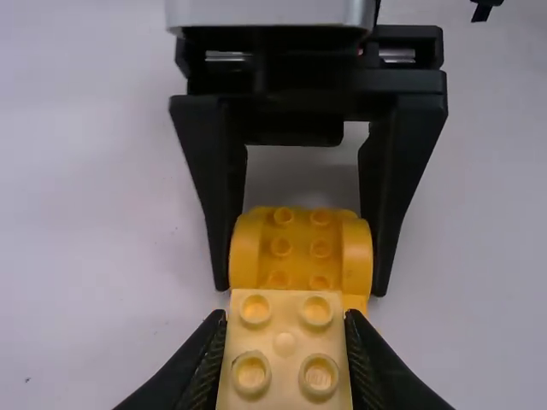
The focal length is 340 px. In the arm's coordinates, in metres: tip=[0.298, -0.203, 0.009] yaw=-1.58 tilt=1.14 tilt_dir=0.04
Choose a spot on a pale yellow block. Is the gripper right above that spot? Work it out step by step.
Pale yellow block: at (285, 345)
Going straight down, the gripper lands at: (282, 329)
Offset right in the picture: about 0.001 m
Offset up in the picture: about -0.005 m
Picture right, in the arm's axes = (cos(yaw), sin(yaw)) = (cos(-1.58), sin(-1.58)) = (-0.009, -1.000)
Picture up, in the arm's axes = (-sin(yaw), cos(yaw)) = (1.000, -0.009)
Move = offset right * picture right + offset up * picture up = 0.001 * (-0.009, -1.000) + (-0.005) * (1.000, -0.009) = (-0.005, -0.001) m
New position = tip + move = (0.298, -0.203) + (-0.005, -0.001) = (0.293, -0.204) m
Distance to move = sqrt((-0.005)^2 + (-0.001)^2) = 0.005 m
Lined up (within 0.02 m)? 0.005 < 0.02, so yes
